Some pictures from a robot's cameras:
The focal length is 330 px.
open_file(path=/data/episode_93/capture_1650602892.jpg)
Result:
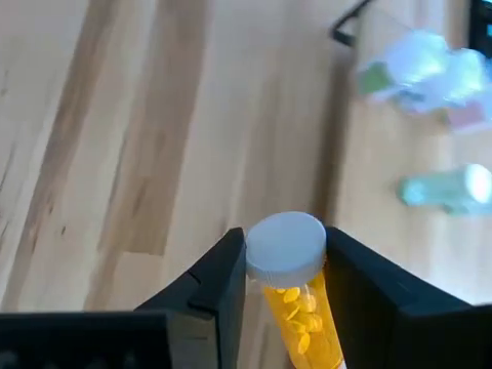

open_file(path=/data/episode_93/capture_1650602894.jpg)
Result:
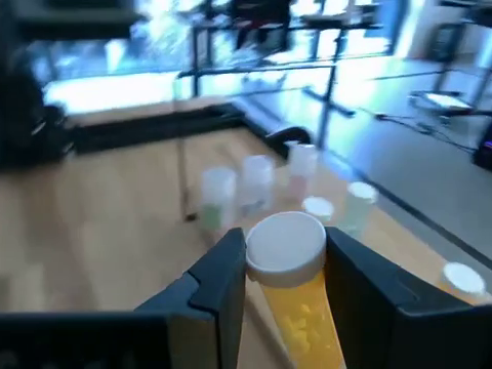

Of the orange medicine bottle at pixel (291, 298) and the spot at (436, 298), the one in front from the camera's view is the spot at (436, 298).
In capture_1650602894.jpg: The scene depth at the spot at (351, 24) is 98.9 inches.
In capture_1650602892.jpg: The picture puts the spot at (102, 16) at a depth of 9.4 inches.
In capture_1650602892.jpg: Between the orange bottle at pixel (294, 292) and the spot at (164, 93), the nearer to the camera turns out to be the orange bottle at pixel (294, 292).
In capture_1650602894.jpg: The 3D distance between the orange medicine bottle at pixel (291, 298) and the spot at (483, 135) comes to 111.2 inches.
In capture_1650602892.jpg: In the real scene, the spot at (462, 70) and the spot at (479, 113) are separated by 2.5 inches, point to point.
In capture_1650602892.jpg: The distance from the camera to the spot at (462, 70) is 9.2 inches.
